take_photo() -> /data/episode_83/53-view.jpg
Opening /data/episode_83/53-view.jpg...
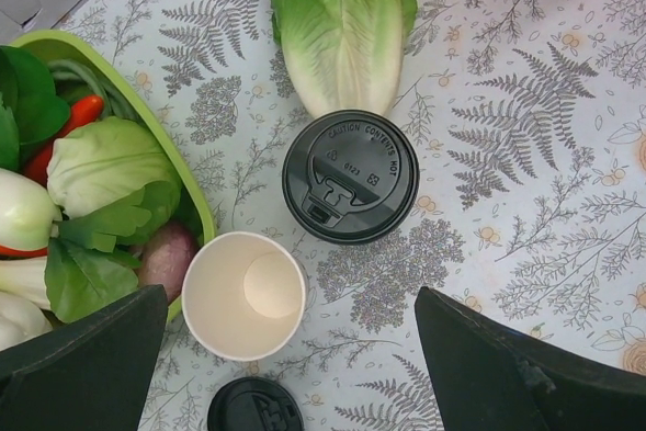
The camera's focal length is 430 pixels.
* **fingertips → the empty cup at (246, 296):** 26 cm
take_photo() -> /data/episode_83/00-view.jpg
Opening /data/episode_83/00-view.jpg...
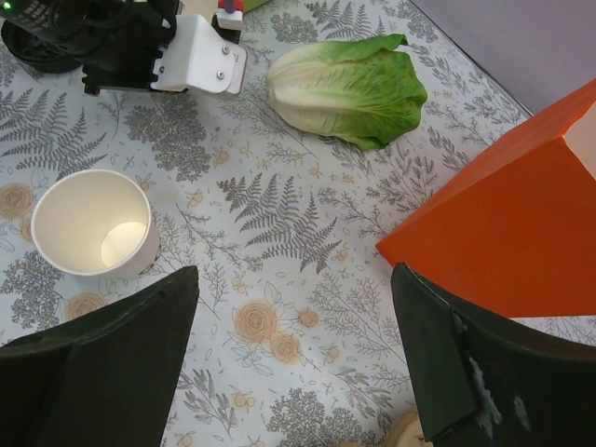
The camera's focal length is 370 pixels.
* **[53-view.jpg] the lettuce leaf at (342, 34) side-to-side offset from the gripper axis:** 3 cm to the right
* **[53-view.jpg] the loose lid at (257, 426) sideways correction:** 3 cm to the left
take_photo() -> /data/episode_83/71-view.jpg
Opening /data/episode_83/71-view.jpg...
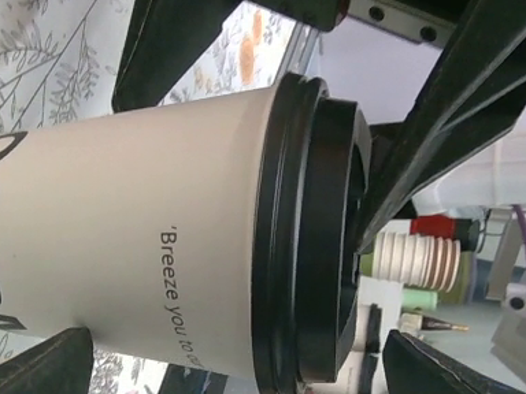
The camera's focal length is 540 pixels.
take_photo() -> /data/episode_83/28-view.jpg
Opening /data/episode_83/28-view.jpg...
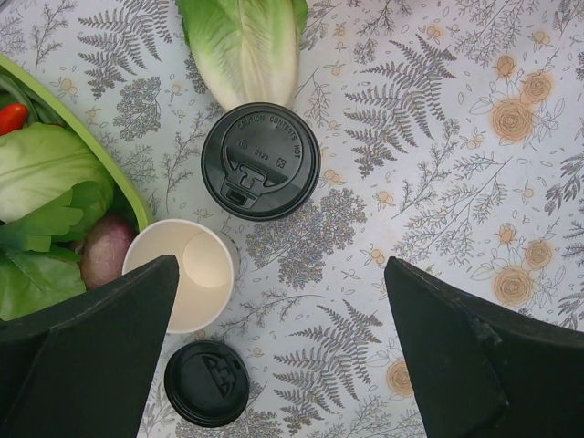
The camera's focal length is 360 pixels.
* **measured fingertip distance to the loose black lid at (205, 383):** 29 cm
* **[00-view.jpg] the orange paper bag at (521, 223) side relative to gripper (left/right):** Right
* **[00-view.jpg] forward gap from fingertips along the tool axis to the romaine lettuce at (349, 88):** 29 cm
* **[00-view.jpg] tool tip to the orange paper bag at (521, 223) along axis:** 7 cm
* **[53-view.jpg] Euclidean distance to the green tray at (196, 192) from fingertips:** 21 cm
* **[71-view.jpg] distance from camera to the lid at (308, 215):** 11 cm
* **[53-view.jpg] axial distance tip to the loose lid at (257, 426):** 4 cm
